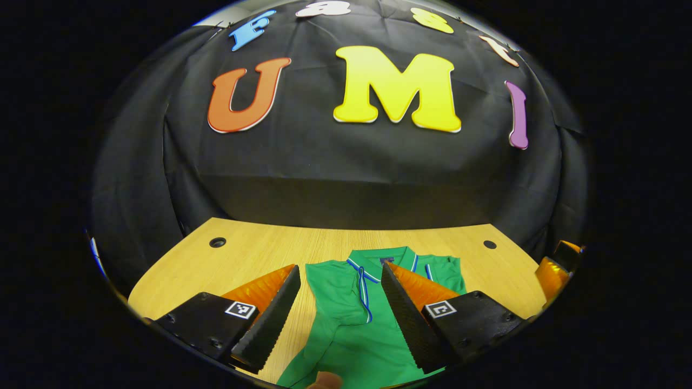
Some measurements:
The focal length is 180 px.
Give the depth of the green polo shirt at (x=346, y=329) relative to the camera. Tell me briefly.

19.3 cm.

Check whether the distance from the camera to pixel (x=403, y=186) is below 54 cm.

yes

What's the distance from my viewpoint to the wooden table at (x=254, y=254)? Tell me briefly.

I'd estimate 36.0 cm.

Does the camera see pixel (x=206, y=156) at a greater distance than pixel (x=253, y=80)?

yes

